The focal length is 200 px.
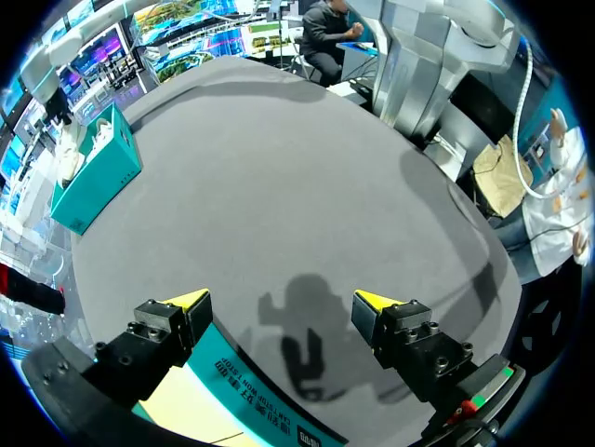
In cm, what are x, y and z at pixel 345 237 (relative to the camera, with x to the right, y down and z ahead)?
(9.4, 2.6, 33.2)

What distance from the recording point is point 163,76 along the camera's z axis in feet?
3.868

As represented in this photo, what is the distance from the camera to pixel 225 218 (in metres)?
0.348

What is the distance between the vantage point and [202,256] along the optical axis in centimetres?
31.9

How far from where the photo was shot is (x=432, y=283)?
292 millimetres

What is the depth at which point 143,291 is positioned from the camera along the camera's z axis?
0.286 m

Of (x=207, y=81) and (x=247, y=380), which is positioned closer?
(x=247, y=380)

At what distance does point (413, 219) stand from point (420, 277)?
0.391 ft

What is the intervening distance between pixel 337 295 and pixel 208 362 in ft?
0.705

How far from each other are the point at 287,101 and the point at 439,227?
1.675 ft

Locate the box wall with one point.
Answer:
(252,401)

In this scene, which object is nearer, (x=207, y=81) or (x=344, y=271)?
(x=344, y=271)

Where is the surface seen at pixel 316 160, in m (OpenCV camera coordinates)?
(0.053, -0.131, 0.400)

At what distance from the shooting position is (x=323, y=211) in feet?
1.157

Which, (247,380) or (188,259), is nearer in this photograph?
(247,380)

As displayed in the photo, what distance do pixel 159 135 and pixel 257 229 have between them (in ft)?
1.507

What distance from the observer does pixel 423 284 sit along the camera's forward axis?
0.293m

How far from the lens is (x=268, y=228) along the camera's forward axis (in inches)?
13.41
